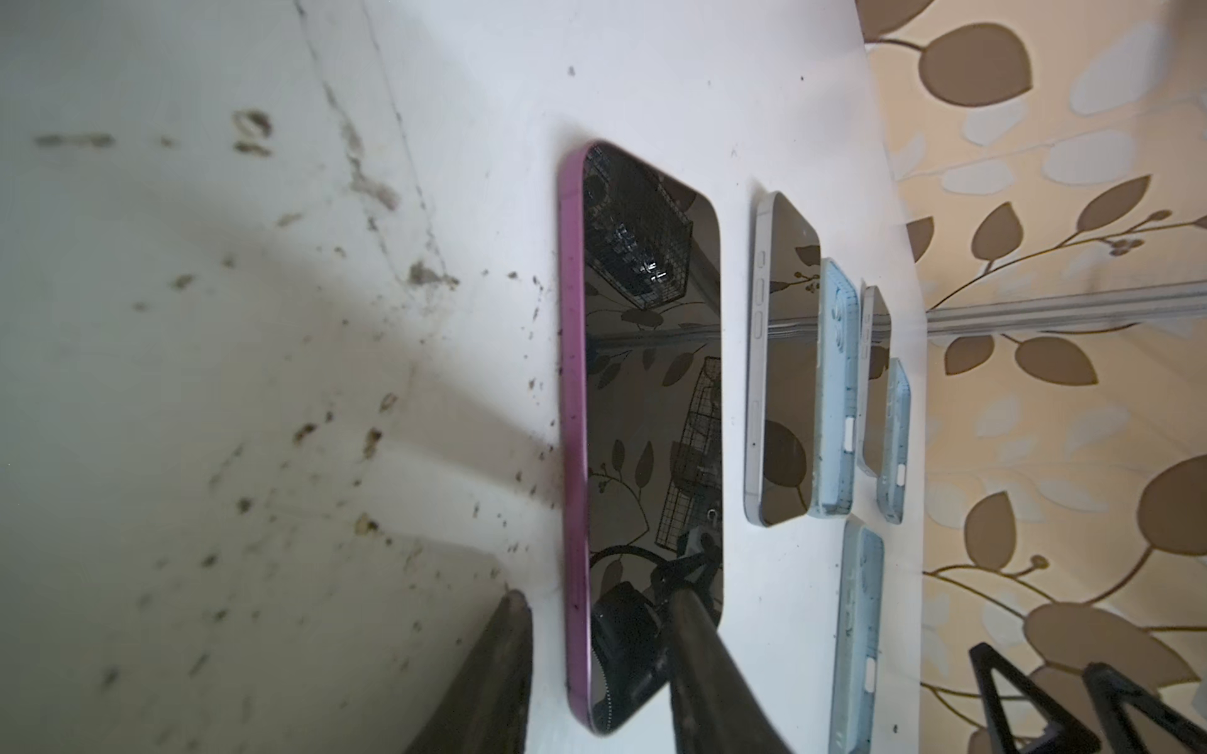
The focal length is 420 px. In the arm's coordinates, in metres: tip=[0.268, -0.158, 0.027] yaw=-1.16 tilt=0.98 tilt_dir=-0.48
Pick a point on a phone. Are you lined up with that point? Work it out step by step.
Phone: at (652, 391)
Spot straight below the gripper: (548, 600)
Gap right in the picture ≈ 0.031 m
Gap up in the picture ≈ 0.050 m
Picture right, in the arm's axes = (cos(yaw), sin(yaw)) = (cos(-1.16), sin(-1.16)) = (0.399, -0.917)
Picture up, in the arm's axes = (-sin(yaw), cos(yaw)) = (0.917, 0.399)
Move = gap right * picture right + gap up * picture up = 0.031 * (0.399, -0.917) + 0.050 * (0.917, 0.399) = (0.058, -0.008) m
New position = tip + move = (0.268, -0.158) + (0.058, -0.008) = (0.326, -0.166) m
Distance to move = sqrt(0.058^2 + (-0.008)^2) = 0.059 m
Lined up (within 0.02 m)? 0.059 >= 0.02, so no
